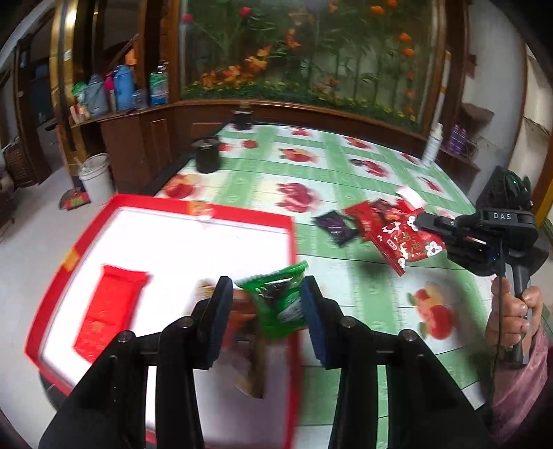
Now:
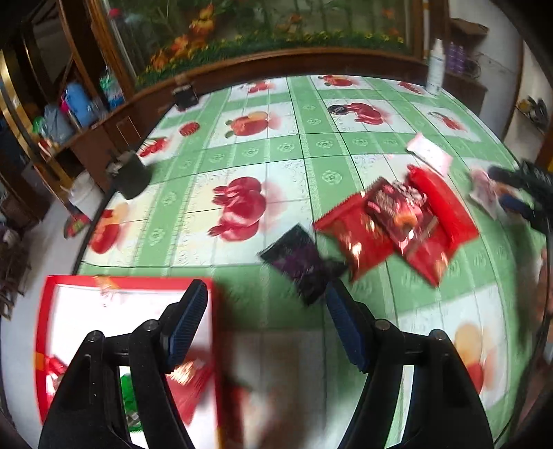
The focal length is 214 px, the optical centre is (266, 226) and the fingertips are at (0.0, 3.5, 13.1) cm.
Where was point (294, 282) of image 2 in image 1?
[334, 232]
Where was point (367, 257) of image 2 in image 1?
[371, 229]
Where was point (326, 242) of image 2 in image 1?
[348, 222]
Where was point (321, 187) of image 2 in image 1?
[344, 199]
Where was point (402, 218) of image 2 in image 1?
[390, 216]
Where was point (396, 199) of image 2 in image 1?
[387, 208]
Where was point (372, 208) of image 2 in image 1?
[374, 210]
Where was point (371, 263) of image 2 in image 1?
[373, 233]
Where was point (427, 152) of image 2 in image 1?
[409, 196]
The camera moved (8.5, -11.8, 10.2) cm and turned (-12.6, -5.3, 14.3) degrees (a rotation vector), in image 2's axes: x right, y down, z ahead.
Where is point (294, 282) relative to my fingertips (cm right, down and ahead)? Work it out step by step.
In image 1: (334, 232)
Lens distortion: small
Corrected for the turn = (334, 232) rotated by (12.6, 5.3, -14.3) degrees = (352, 163)
Shift in y = 163 - 282 = -119 px
Pixels from centre = 163 - 226 = -63 px
Depth = (focal length * move down - pixels from centre * move ahead) / shift = (214 * (-11.8) - (-63) * 10.2) / (-119) = (-2525.2 - (-642.6)) / (-119) = -1882.6 / (-119) = 15.8 cm
Right of the camera: about 2.2 cm
Down from the camera: about 4.3 cm
From the fingertips = (right, down, depth) - fingertips = (2.2, 4.3, 15.8) - (0.0, 3.5, 13.1) = (2.2, 0.8, 2.7) cm
Between the fingers? no
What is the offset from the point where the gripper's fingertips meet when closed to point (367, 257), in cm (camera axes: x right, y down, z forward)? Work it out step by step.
In image 1: (371, 229)
Lens distortion: too large to triangulate
Estimated depth: about 14.9 cm
Right of the camera: about 7.7 cm
Down from the camera: about 2.3 cm
From the fingertips = (right, down, depth) - fingertips = (7.7, 2.3, 14.9) - (0.0, 3.5, 13.1) = (7.7, -1.2, 1.8) cm
Between the fingers? no
